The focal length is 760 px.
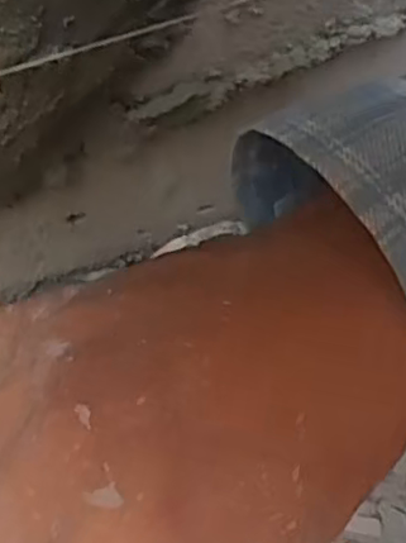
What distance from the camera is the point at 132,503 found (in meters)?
0.130

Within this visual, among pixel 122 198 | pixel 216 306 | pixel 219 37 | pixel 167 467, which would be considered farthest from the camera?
pixel 122 198

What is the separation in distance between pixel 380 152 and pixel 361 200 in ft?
0.050

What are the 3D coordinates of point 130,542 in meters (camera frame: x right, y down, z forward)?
(-0.012, 0.045, 0.127)

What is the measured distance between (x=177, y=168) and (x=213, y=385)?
24.2 cm

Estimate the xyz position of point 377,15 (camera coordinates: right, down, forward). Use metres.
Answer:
(0.069, -0.101, 0.304)

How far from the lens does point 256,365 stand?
14.6 cm

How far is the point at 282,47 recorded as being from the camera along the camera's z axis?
0.996ft

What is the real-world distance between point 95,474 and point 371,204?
7.8cm

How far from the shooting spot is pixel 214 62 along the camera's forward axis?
0.980 feet

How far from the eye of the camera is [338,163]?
166 millimetres

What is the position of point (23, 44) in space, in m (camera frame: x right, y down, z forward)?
(-0.055, -0.069, 0.230)

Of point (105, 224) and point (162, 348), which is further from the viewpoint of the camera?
point (105, 224)

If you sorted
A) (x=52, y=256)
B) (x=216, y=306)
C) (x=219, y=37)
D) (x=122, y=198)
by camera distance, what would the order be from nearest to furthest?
1. (x=216, y=306)
2. (x=219, y=37)
3. (x=122, y=198)
4. (x=52, y=256)

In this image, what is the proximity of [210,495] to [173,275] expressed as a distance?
0.167 ft

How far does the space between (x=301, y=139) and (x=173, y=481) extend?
82 mm

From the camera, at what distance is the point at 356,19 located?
30.2 cm

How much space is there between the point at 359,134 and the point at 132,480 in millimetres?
91

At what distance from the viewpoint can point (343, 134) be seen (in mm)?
173

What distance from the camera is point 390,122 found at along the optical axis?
0.174 m

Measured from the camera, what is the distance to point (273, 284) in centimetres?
16.1

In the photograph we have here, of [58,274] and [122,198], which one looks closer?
[122,198]
